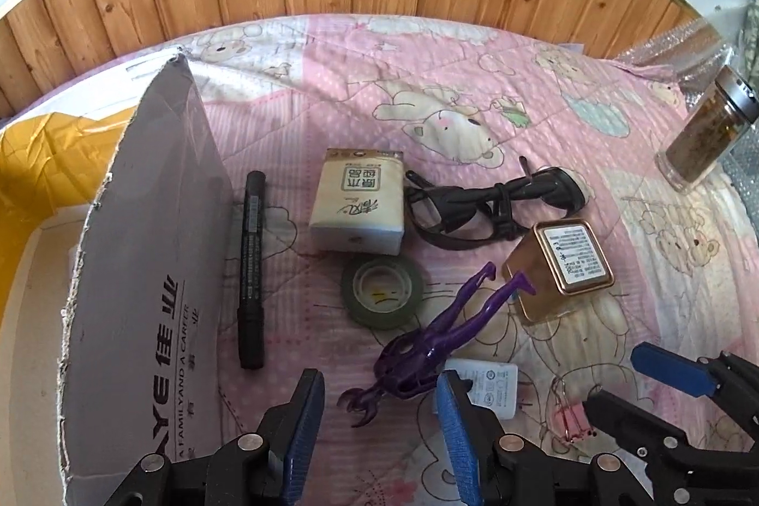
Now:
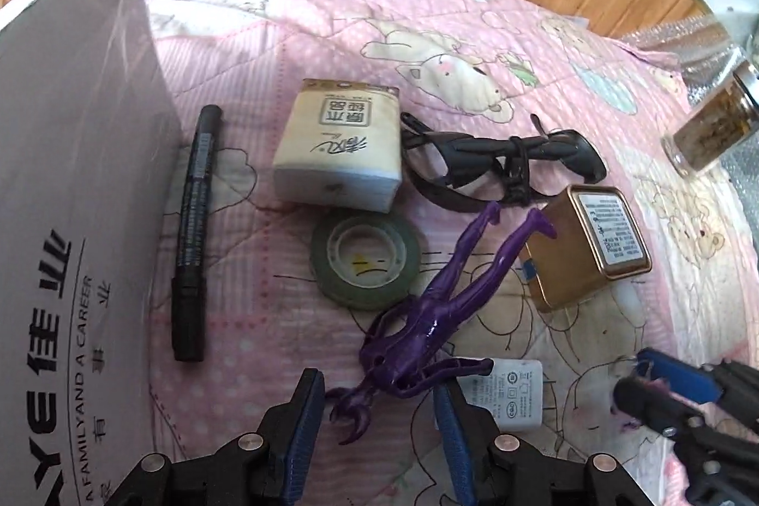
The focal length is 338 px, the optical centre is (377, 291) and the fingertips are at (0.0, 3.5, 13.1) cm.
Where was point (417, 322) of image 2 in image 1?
[420, 346]
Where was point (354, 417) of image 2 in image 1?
[365, 409]
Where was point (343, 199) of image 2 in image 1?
[363, 247]
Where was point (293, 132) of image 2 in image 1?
[322, 198]
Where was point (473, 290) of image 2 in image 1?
[466, 326]
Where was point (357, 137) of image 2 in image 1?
[371, 200]
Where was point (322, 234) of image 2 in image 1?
[349, 274]
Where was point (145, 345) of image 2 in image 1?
[217, 357]
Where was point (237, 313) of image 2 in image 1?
[287, 333]
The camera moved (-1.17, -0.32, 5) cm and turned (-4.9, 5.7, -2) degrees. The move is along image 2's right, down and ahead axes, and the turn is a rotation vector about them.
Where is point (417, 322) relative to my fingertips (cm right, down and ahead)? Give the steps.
Match in image 1: (420, 346)
Lens distortion: small
With the camera's turn undone = (420, 346) rotated by (4.9, -5.7, 2) degrees = (384, 317)
Parallax in x = 384 - 417 = -33 px
Pixels from centre = 384 - 377 = 7 px
Depth = (focal length · move right - pixels from centre · move ahead) / parallax = (338 · (-1.17) - 7 · 5) / (-33) = (-395.46 - 35) / (-33) = -430.46 / (-33) = 13.0 cm
Right of the camera = (x - centre x) · depth / focal length = (417 - 377) · 13.0 / 338 = 1.5 cm
Down from the camera = (y - centre y) · depth / focal length = (322 - 291) · 13.0 / 338 = 1.2 cm
From the fingertips = (right, down, depth) - fingertips = (1.5, 1.2, 13.0) - (0.0, 3.5, 13.1) = (1.5, -2.3, -0.1) cm
Is that point where the fingertips would close? no
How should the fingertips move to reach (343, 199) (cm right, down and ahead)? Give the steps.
Match in image 1: (363, 247)
Lens distortion: too large to triangulate
Depth by eye ≈ 14.0 cm
Right of the camera = (x - centre x) · depth / focal length = (343 - 377) · 14.0 / 338 = -1.4 cm
Down from the camera = (y - centre y) · depth / focal length = (199 - 291) · 14.0 / 338 = -3.8 cm
From the fingertips = (right, down, depth) - fingertips = (-1.4, -3.8, 14.0) - (0.0, 3.5, 13.1) = (-1.4, -7.3, 0.9) cm
Is that point where the fingertips would close? no
